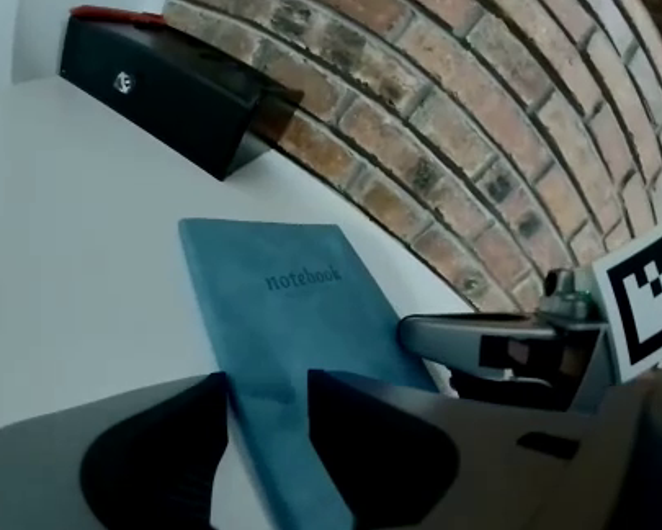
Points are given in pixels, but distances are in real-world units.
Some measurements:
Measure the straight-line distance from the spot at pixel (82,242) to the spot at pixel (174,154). 12.0 cm
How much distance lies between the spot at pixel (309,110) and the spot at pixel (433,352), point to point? 28.2 cm
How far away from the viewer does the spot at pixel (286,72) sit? 24.5 cm
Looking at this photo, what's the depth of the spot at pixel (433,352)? 15.6 cm
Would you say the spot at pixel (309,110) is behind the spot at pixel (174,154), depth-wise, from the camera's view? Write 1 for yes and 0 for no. 1
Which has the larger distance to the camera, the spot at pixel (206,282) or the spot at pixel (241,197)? the spot at pixel (241,197)
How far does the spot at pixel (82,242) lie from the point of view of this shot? 8.5 cm
